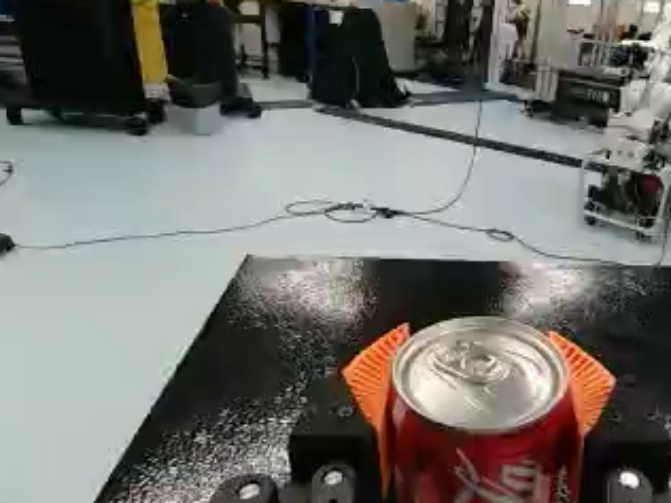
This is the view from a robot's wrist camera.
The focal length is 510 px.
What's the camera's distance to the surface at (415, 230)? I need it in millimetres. Depth: 2661 mm.
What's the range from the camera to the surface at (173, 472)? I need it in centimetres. 29.6 cm from the camera.
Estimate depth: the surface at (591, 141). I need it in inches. 188.5 in.
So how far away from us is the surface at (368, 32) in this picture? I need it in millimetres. Estimated at 5625 mm.
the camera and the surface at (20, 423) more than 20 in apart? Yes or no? yes
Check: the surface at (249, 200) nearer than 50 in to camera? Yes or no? no
